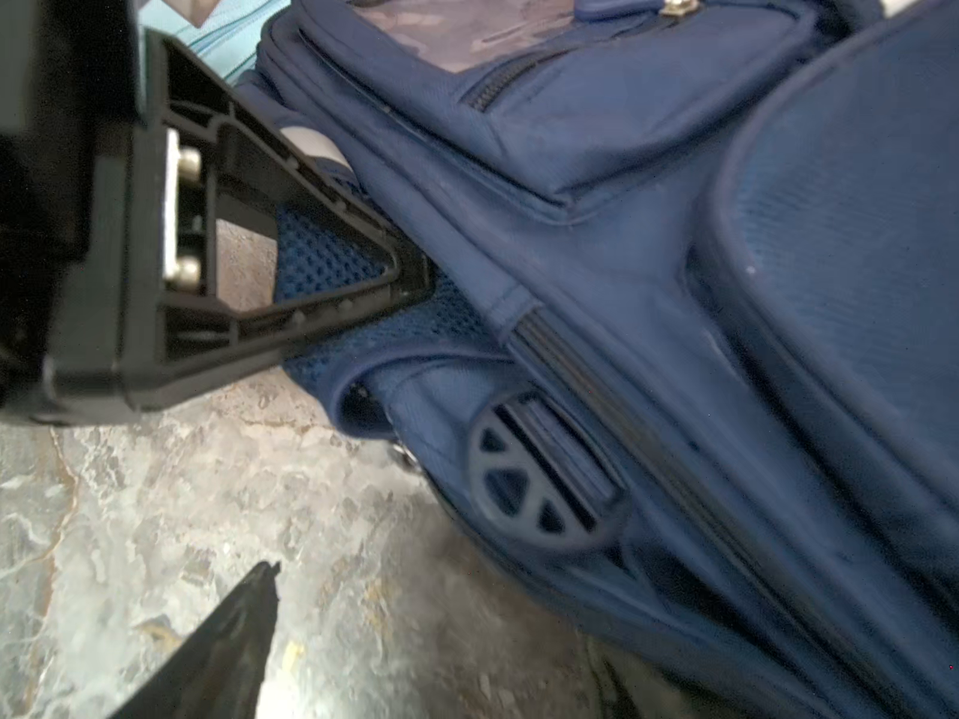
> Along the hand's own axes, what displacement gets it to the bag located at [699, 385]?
0.056 m right, 0.046 m up, 0.006 m forward
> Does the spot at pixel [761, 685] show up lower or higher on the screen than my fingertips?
lower
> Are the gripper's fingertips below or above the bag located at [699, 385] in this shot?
below
